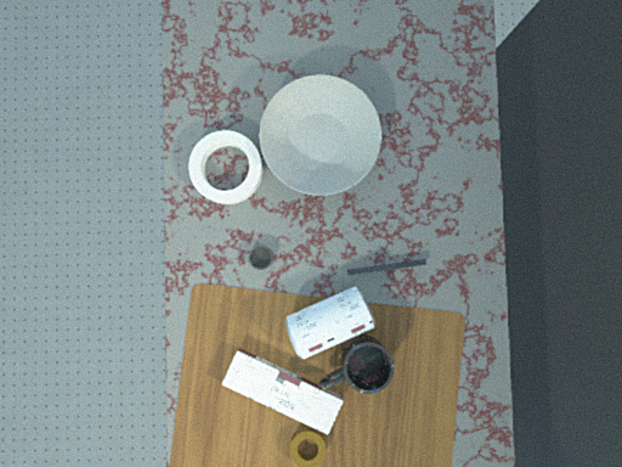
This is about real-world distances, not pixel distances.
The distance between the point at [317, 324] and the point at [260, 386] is 5.4 inches.
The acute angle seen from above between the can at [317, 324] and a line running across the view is 24 degrees.
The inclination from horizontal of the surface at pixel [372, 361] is 0 degrees.
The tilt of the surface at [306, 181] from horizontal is 41 degrees.
